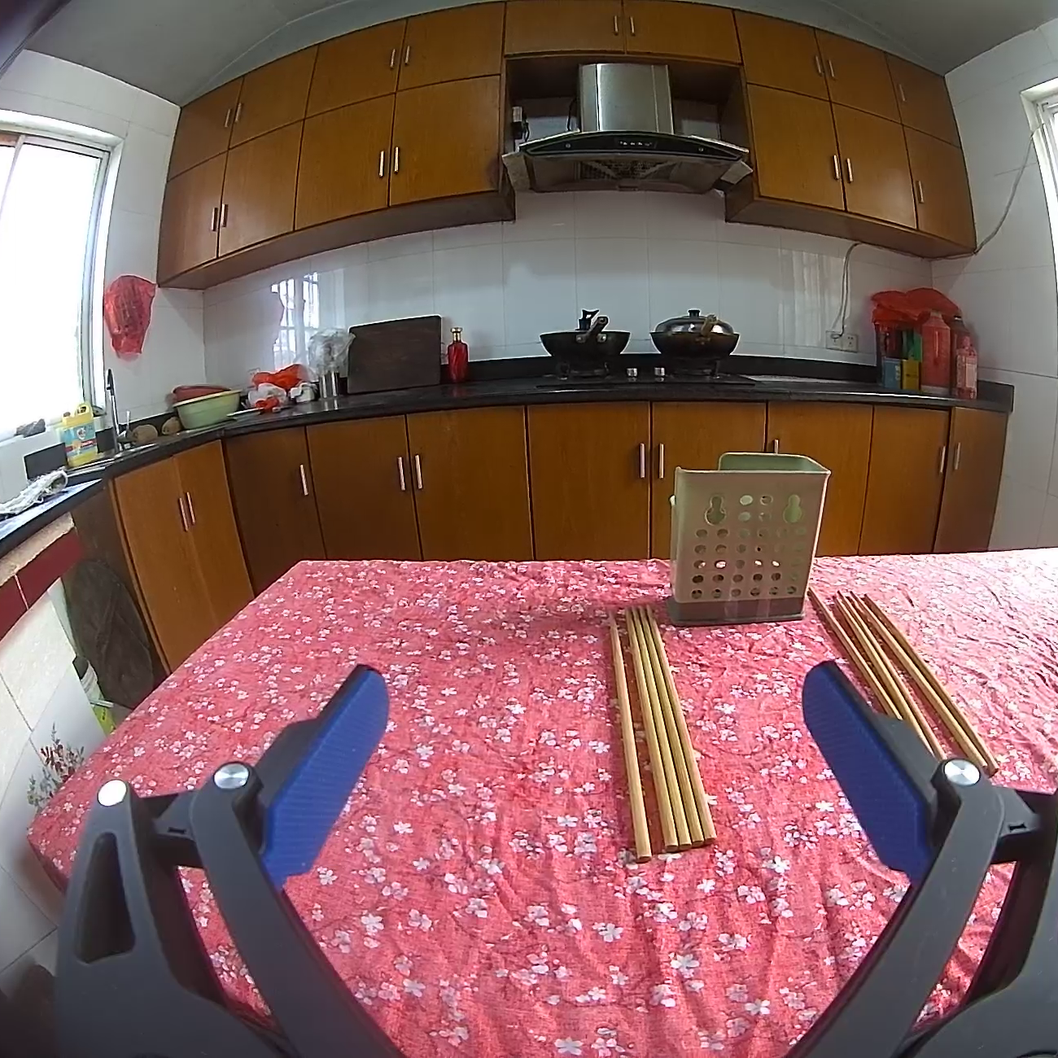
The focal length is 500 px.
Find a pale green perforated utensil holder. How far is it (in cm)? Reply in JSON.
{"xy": [747, 538], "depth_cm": 40.9}
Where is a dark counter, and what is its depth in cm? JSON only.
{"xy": [682, 383], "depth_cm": 154.8}
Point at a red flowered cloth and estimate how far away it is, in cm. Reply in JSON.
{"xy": [470, 717], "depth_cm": 32.2}
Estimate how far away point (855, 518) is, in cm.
163.7
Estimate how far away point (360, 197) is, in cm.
135.3
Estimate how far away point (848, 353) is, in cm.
198.2
